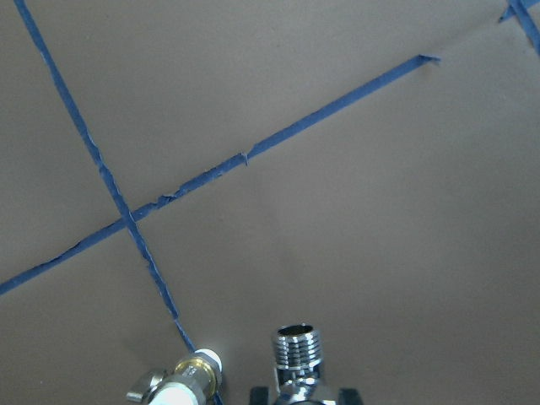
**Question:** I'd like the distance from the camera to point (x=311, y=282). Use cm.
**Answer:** approximately 35.2 cm

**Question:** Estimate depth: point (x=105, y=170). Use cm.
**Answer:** approximately 37.8 cm

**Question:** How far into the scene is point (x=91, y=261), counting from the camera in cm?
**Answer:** approximately 37.8 cm

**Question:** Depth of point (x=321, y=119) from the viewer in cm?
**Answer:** approximately 35.4 cm

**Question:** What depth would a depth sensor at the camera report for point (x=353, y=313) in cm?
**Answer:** approximately 34.7 cm

